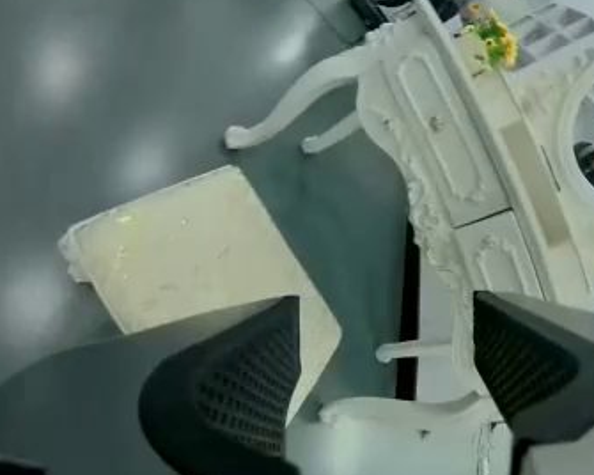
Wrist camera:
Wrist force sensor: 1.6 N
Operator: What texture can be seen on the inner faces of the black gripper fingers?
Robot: They are covered in a grid of small raised bumps or holes.
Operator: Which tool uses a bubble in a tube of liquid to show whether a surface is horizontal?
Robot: a spirit level
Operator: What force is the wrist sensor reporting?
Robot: 1.6 N
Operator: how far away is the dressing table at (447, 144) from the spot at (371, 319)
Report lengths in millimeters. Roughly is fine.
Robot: 978
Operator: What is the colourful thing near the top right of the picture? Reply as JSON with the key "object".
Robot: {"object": "flowers"}
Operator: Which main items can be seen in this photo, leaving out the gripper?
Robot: dressing table, stool, flowers, mirror
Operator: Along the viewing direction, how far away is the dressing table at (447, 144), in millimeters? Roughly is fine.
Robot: 420
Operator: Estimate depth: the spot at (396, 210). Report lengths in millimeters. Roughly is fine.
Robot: 1602
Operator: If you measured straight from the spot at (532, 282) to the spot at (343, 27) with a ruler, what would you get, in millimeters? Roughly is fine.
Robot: 2381
